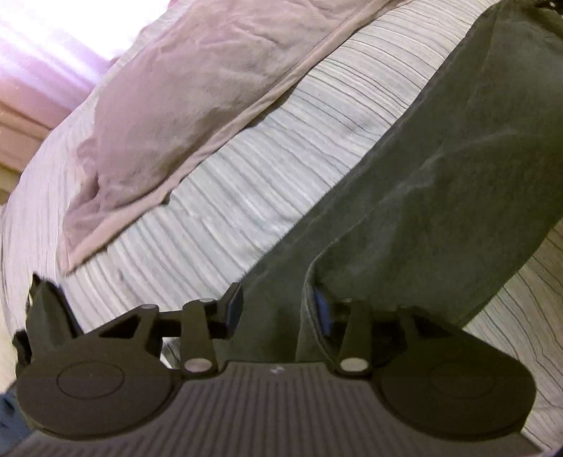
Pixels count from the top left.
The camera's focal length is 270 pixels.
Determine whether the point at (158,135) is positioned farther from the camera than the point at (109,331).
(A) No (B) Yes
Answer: (B) Yes
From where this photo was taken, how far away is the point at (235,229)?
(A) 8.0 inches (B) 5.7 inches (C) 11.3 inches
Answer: (C) 11.3 inches
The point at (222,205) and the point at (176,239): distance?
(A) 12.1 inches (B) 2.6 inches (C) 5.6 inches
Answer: (B) 2.6 inches
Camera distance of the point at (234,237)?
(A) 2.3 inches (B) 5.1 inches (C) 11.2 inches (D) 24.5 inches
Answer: (C) 11.2 inches
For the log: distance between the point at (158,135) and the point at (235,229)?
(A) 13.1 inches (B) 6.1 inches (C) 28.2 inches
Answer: (B) 6.1 inches
